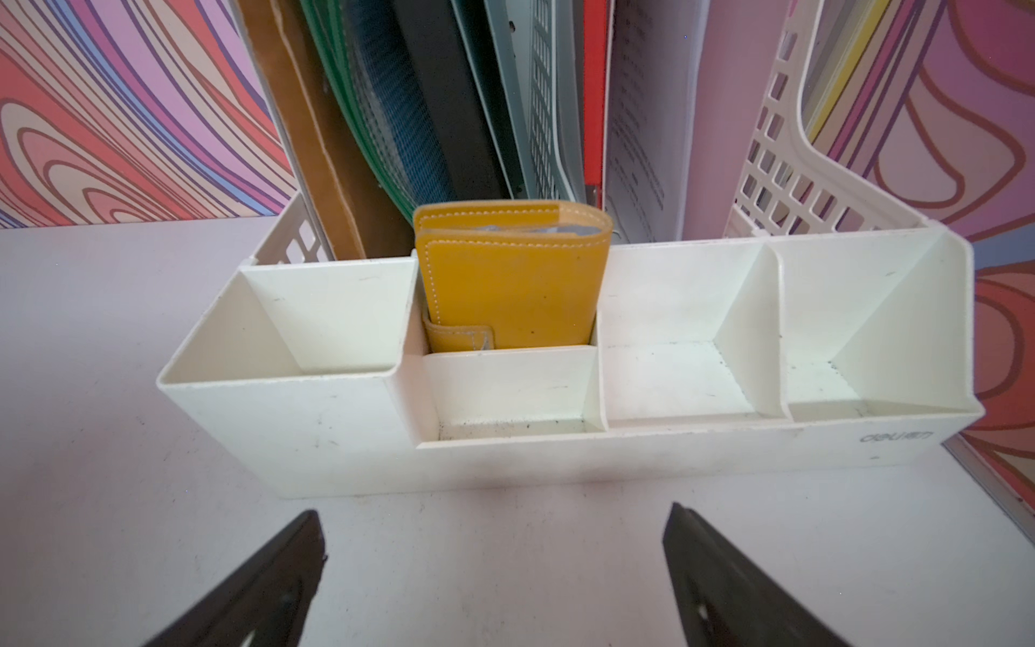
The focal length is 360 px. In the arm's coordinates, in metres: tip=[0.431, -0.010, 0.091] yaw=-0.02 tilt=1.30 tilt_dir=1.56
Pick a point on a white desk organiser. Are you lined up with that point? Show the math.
White desk organiser: at (336, 437)
Where the gripper would land if it went straight down: (504, 608)
Error right in the image ≈ -0.066 m
Error up in the image ≈ 0.040 m
Image right, in the arm's axes = (cos(yaw), sin(yaw)) = (cos(-0.02), sin(-0.02)) = (1.000, -0.020)
Image up, in the arm's axes = (-sin(yaw), cos(yaw)) = (0.020, 1.000)
Move = error right × image right + error up × image up = -0.066 × (1.000, -0.020) + 0.040 × (0.020, 1.000) = (-0.065, 0.041) m
New position = tip + move = (0.431, -0.010) + (-0.065, 0.041) = (0.366, 0.031) m
Distance to move = √((-0.065)² + 0.041²) = 0.077 m
Lined up (within 0.02 m)? 0.077 ≥ 0.02, so no
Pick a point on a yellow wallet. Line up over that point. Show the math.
Yellow wallet: at (512, 281)
Where the gripper would land if it went straight down: (504, 608)
Error right in the image ≈ 0.003 m
Error up in the image ≈ 0.078 m
Image right, in the arm's axes = (cos(yaw), sin(yaw)) = (cos(-0.02), sin(-0.02)) = (1.000, -0.020)
Image up, in the arm's axes = (-sin(yaw), cos(yaw)) = (0.020, 1.000)
Move = error right × image right + error up × image up = 0.003 × (1.000, -0.020) + 0.078 × (0.020, 1.000) = (0.005, 0.078) m
New position = tip + move = (0.431, -0.010) + (0.005, 0.078) = (0.436, 0.068) m
Distance to move = √(0.005² + 0.078²) = 0.078 m
Already lined up (within 0.02 m)? 0.078 ≥ 0.02, so no
